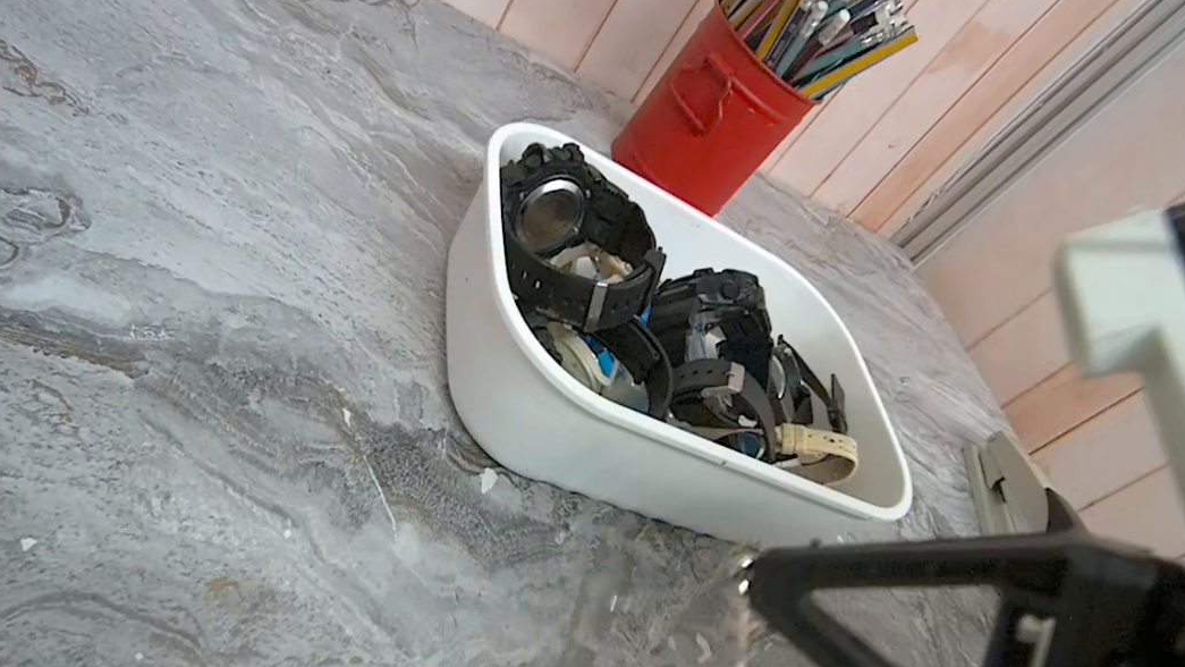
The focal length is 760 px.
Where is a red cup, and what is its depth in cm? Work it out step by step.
Location: (719, 115)
Edges: (663, 78), (767, 156)
Apparent span = sqrt((767 - 663)^2 + (156 - 78)^2) = 130 px
Actual span: about 8.3 cm
Depth = focal length * actual span / apparent span = 760 * 8.3 / 130 = 48.5 cm
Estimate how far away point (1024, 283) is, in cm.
78.6
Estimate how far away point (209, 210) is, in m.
0.307
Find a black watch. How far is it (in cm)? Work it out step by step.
Location: (560, 204)
Edges: (571, 143), (592, 333)
Apparent span = sqrt((592 - 571)^2 + (333 - 143)^2) = 191 px
Actual span: about 7.9 cm
Depth = focal length * actual span / apparent span = 760 * 7.9 / 191 = 31.4 cm
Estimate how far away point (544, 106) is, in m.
0.524
